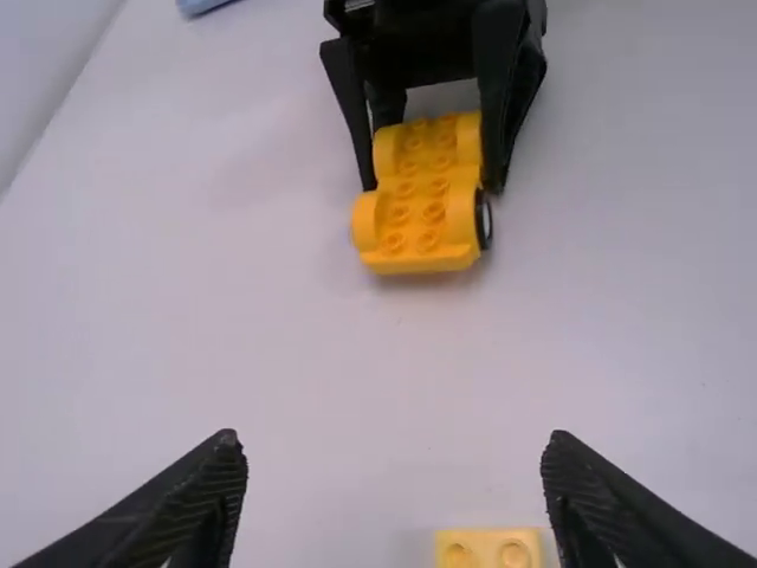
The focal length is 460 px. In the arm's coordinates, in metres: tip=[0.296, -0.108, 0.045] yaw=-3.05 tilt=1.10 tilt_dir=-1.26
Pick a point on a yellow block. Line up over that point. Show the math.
Yellow block: at (414, 225)
Where the gripper would land: (489, 513)
Offset right in the image ~ -0.012 m
Offset up in the image ~ 0.113 m
Image right, in the arm's axes = (cos(yaw), sin(yaw)) = (cos(-3.05), sin(-3.05)) = (-0.996, -0.091)
Image up, in the arm's axes = (-sin(yaw), cos(yaw)) = (0.091, -0.996)
Move = offset right * image right + offset up * image up = -0.012 * (-0.996, -0.091) + 0.113 * (0.091, -0.996) = (0.022, -0.111) m
Target = tip + move = (0.296, -0.108) + (0.022, -0.111) = (0.318, -0.219) m
Distance to move = sqrt(0.022**2 + (-0.111)**2) = 0.113 m
Lined up before moving (within 0.02 m)? 0.113 >= 0.02, so no
